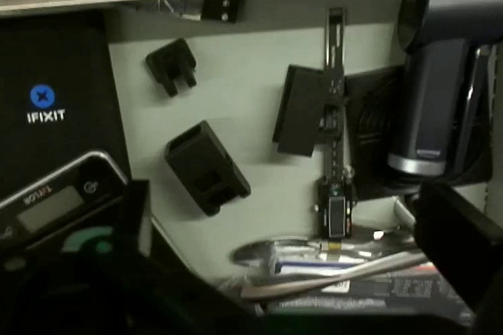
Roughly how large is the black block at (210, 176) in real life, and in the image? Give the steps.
Physical size ≈ 7.5 cm
Endpoints: (181, 134), (227, 201)
Size in the image = √((227 - 181)² + (201 - 134)²) = 81 px
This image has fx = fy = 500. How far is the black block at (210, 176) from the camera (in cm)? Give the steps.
Depth = focal length · physical size / size in the image = 500 · 7.5 / 81 = 46.3 cm
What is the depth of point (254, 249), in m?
0.492
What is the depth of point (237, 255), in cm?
50.0
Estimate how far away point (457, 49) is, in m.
0.417
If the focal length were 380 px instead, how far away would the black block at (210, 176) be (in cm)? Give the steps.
Depth = focal length · physical size / size in the image = 380 · 7.5 / 81 = 35.2 cm
